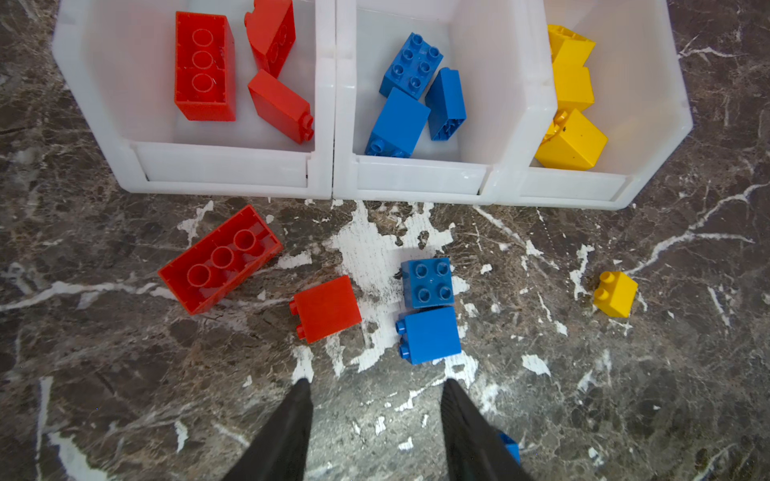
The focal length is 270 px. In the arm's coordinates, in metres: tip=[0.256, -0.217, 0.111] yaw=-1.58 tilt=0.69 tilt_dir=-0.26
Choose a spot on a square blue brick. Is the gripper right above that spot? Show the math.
Square blue brick: at (402, 119)
Going straight down, the gripper lands at: (343, 346)
Error right in the picture ≈ 0.035 m
Error up in the picture ≈ 0.147 m
Picture right, in the arm's axes = (cos(yaw), sin(yaw)) = (cos(-1.58), sin(-1.58)) = (-0.009, -1.000)
Picture up, in the arm's axes = (-sin(yaw), cos(yaw)) = (1.000, -0.009)
Move = error right × picture right + error up × picture up = 0.035 × (-0.009, -1.000) + 0.147 × (1.000, -0.009) = (0.147, -0.036) m
New position = tip + move = (0.256, -0.217) + (0.147, -0.036) = (0.403, -0.253) m
Length of the move = √(0.147² + (-0.036)²) = 0.151 m
Lined up (within 0.02 m)? 0.151 ≥ 0.02, so no
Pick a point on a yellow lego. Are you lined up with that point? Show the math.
Yellow lego: at (613, 296)
Going straight down, the gripper lands at: (343, 346)
Error right in the picture ≈ 0.223 m
Error up in the picture ≈ 0.031 m
Picture right, in the arm's axes = (cos(yaw), sin(yaw)) = (cos(-1.58), sin(-1.58)) = (-0.009, -1.000)
Picture up, in the arm's axes = (-sin(yaw), cos(yaw)) = (1.000, -0.009)
Move = error right × picture right + error up × picture up = 0.223 × (-0.009, -1.000) + 0.031 × (1.000, -0.009) = (0.029, -0.223) m
New position = tip + move = (0.256, -0.217) + (0.029, -0.223) = (0.285, -0.440) m
Length of the move = √(0.029² + (-0.223)²) = 0.225 m
Lined up (within 0.02 m)? 0.225 ≥ 0.02, so no
